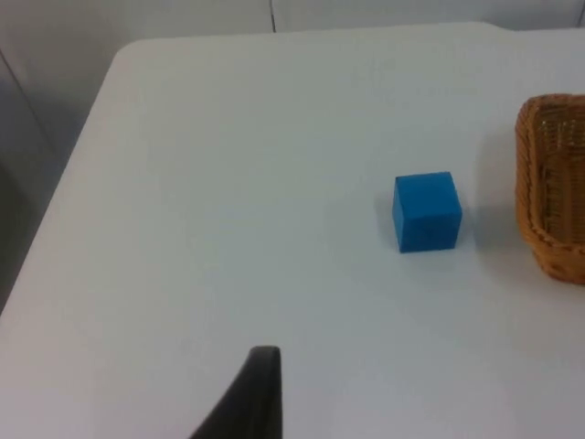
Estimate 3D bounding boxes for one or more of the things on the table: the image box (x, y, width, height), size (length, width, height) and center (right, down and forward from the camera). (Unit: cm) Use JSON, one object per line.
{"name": "blue cube", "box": [392, 172, 70, 80], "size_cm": [5.2, 5.0, 4.9], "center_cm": [11.6, -0.4, 49.8]}

